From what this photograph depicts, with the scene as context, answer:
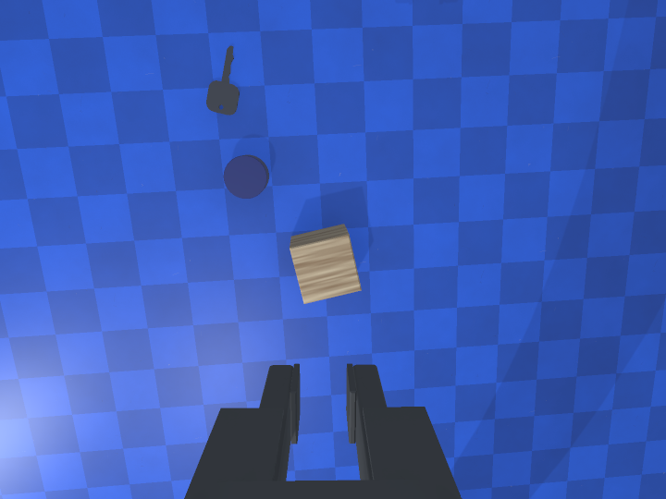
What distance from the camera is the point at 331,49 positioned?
0.386m

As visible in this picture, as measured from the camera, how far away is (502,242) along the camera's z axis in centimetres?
43.5

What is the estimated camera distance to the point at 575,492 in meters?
0.510

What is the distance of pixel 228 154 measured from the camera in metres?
0.401

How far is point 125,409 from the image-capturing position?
45.2cm

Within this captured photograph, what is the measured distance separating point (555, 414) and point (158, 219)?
0.458 meters

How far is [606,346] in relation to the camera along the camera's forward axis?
0.469 meters

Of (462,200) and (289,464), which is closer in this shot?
(462,200)

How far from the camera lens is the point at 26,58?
373mm

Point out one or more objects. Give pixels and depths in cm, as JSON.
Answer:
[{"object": "key", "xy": [224, 90], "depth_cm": 38.4}, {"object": "cylinder", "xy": [246, 176], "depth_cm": 38.2}, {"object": "cube", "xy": [325, 263], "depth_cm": 37.6}]

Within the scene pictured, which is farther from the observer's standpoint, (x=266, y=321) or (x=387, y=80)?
(x=266, y=321)

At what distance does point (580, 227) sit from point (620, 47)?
0.540 feet

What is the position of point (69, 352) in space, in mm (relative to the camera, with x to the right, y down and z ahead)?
(-256, 100, 435)

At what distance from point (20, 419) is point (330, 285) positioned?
34.8cm

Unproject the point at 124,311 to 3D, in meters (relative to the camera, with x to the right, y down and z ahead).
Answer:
(-0.200, 0.060, 0.428)

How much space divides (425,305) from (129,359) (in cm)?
29.7

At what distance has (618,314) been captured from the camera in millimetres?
461

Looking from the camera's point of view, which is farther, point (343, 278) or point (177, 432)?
point (177, 432)
